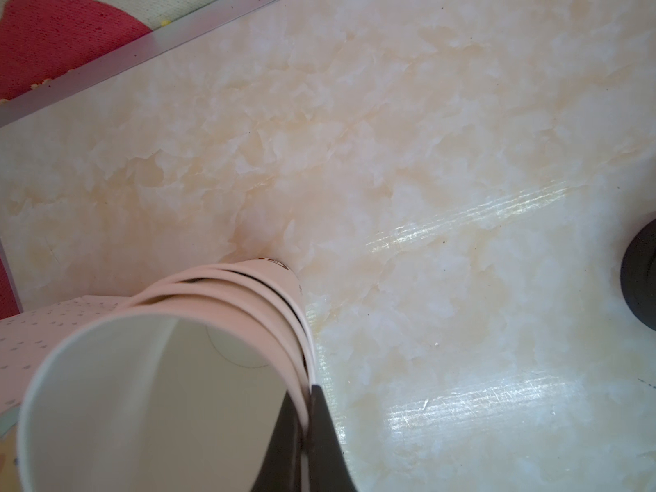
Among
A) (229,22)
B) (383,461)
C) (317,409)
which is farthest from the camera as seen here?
(383,461)

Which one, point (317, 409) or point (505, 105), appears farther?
point (505, 105)

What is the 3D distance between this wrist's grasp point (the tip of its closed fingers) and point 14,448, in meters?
0.11

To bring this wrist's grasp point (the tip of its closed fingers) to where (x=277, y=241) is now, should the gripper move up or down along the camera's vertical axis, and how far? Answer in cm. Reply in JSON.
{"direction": "up", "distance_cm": 5.3}

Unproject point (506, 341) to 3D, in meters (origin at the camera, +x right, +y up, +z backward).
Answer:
(0.141, -0.071, -0.236)

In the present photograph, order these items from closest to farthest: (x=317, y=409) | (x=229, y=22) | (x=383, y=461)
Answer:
(x=317, y=409)
(x=229, y=22)
(x=383, y=461)

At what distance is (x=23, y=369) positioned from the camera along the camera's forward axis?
0.12m

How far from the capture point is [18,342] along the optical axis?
14.1 cm

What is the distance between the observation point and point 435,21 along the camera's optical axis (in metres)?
0.22

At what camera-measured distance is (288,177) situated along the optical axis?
0.752 ft

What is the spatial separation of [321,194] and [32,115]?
0.919 feet

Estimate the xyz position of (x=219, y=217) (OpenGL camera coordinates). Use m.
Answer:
(-0.097, 0.024, -0.234)

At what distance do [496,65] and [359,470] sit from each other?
1.078 feet

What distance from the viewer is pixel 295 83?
0.22 m

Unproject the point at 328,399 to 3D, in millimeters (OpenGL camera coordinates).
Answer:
(-1, -125, -244)

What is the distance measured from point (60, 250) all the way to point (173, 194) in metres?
0.13

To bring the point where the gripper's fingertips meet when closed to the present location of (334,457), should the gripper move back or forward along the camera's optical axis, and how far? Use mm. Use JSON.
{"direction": "back", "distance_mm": 30}

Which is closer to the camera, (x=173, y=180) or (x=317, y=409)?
(x=317, y=409)

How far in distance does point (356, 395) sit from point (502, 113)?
0.24 metres

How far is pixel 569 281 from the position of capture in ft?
0.76

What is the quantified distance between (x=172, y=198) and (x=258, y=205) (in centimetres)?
7.9

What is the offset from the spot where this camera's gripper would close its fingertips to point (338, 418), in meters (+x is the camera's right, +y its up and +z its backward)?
(0.018, -0.092, -0.151)

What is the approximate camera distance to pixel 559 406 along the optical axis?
24.0 cm

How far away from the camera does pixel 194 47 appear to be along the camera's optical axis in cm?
22.2

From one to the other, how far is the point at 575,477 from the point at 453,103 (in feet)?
0.96

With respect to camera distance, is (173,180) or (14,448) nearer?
(14,448)

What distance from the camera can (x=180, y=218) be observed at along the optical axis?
235mm
